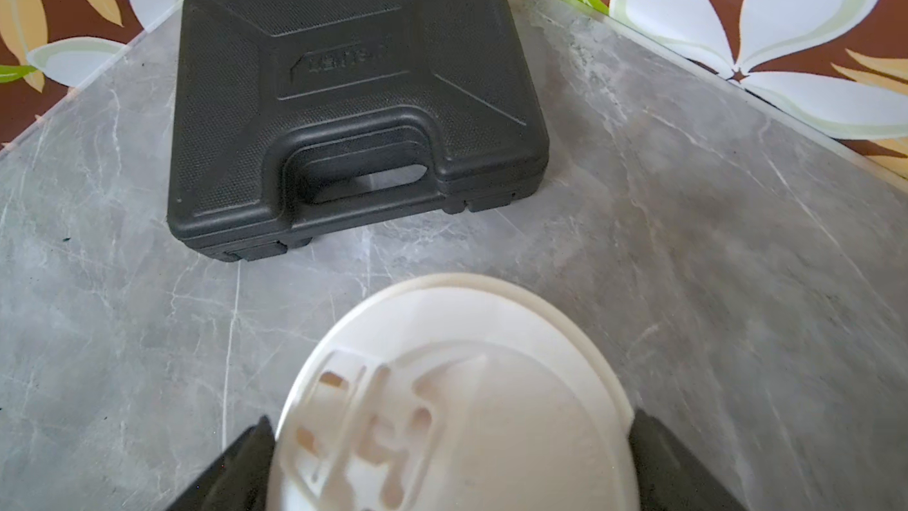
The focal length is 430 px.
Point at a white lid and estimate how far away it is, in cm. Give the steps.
Pixel: (454, 459)
Opposite edges: (277, 432), (627, 432)
Apparent size = 627 − 277 = 350 px
Actual size ≈ 7.6 cm
Depth = focal length × actual size / apparent size = 430 × 7.6 / 350 = 9.3 cm
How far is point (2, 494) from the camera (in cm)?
26.5
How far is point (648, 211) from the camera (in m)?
0.30
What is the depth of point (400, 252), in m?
0.30
